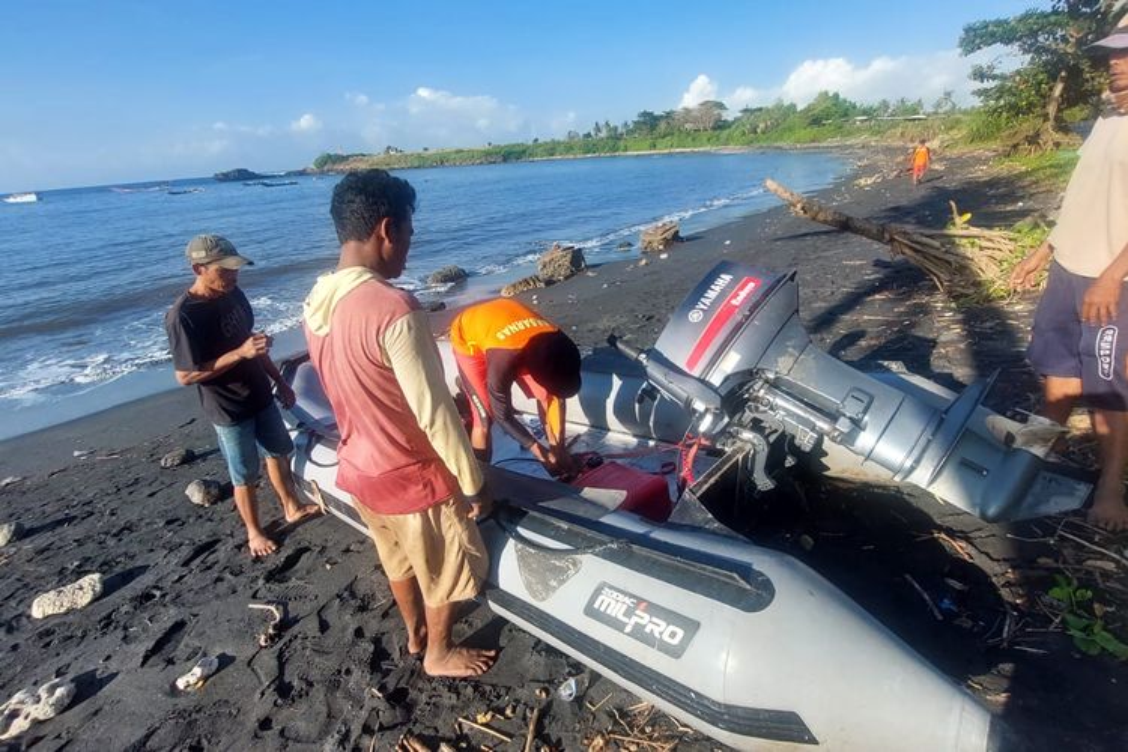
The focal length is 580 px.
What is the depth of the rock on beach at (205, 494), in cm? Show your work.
Edges: (184, 492), (221, 492)
Real size ≈ 30.5 cm
Size in pixels = 221 - 184 = 37 px
Depth = focal length * real size / size in pixels = 580 * 30.5 / 37 = 478.1 cm
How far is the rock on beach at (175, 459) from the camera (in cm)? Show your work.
Edges: (160, 465), (194, 450)
Real size ≈ 36.2 cm
Size in pixels = sqrt((194 - 160)^2 + (465 - 450)^2) = 37 px
Depth = focal length * real size / size in pixels = 580 * 36.2 / 37 = 567.5 cm
